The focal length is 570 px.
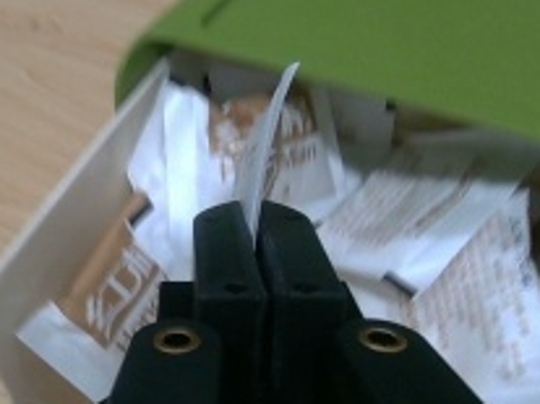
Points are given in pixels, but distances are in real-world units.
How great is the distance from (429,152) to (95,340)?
122 millimetres

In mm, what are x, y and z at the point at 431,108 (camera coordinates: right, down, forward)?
(41, -24, 153)

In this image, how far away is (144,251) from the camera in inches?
6.27

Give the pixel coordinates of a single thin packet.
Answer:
(270,136)

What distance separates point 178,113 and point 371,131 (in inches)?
2.57

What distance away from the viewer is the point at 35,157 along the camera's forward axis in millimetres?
312

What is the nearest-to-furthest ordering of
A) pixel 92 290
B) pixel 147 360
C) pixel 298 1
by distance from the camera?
pixel 147 360 → pixel 92 290 → pixel 298 1

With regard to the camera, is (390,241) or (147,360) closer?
(147,360)

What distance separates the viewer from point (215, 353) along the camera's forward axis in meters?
0.070

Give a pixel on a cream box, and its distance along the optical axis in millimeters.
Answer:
(30, 267), 143 millimeters

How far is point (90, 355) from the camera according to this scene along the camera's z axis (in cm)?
14.9

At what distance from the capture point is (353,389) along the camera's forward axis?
0.228ft

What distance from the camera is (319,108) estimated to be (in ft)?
0.593

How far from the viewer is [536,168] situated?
7.04 inches

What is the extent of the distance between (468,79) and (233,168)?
0.069 metres

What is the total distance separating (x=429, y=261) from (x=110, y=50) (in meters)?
0.299

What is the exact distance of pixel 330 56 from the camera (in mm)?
170

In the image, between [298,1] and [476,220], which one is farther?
[298,1]

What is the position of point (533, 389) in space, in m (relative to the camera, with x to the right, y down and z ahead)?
(0.050, 0.036, 0.115)
